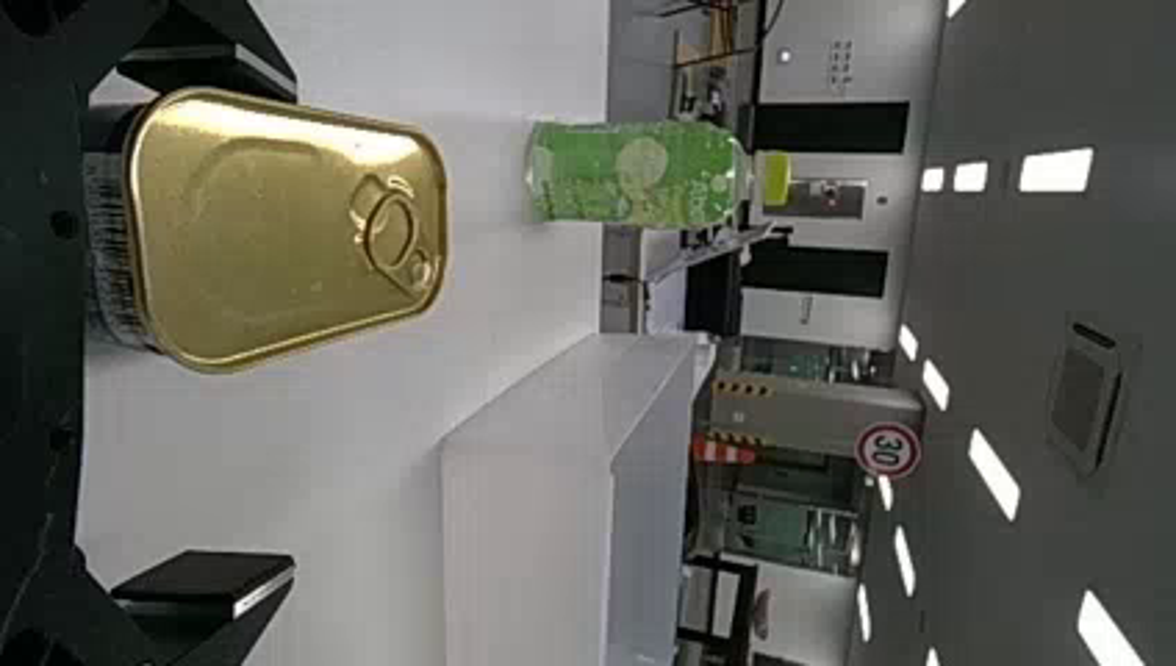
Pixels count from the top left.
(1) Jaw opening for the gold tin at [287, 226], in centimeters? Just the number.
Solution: 5.7
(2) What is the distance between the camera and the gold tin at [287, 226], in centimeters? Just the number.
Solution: 13.8
